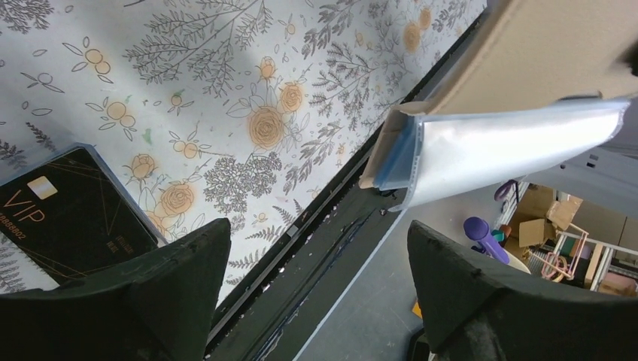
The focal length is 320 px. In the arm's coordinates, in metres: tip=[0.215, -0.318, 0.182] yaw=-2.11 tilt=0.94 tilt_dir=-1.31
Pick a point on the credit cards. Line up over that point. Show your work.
Credit cards: at (64, 218)
Spot straight below the gripper: (178, 169)
Gap right in the picture: about -0.083 m
Gap up in the picture: about -0.009 m
Picture right, in the arm's axes = (cos(yaw), sin(yaw)) = (cos(-2.11), sin(-2.11)) = (-0.513, -0.858)
Picture up, in the arm's axes = (-sin(yaw), cos(yaw)) = (0.858, -0.513)
Move = gap right * picture right + gap up * picture up = -0.083 * (-0.513, -0.858) + (-0.009) * (0.858, -0.513) = (0.035, 0.076) m
New position = tip + move = (0.215, -0.318) + (0.035, 0.076) = (0.250, -0.242) m
Length of the move = sqrt(0.035^2 + 0.076^2) = 0.084 m
Already lined up (within 0.02 m)? 0.084 >= 0.02, so no
